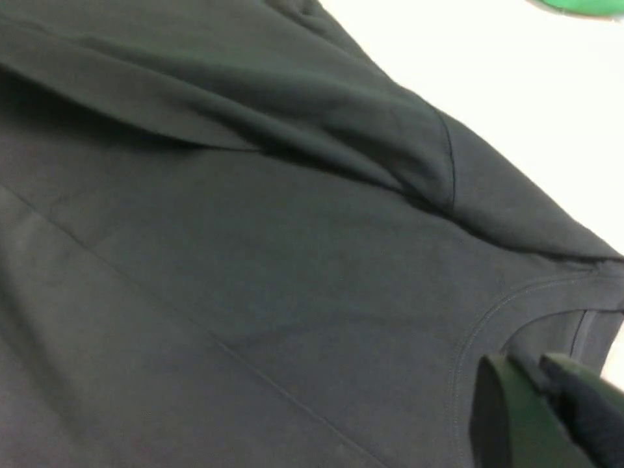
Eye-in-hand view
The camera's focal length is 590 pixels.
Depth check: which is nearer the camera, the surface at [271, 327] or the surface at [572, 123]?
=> the surface at [271, 327]
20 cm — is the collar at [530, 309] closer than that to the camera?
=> no
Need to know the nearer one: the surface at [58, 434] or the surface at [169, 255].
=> the surface at [58, 434]
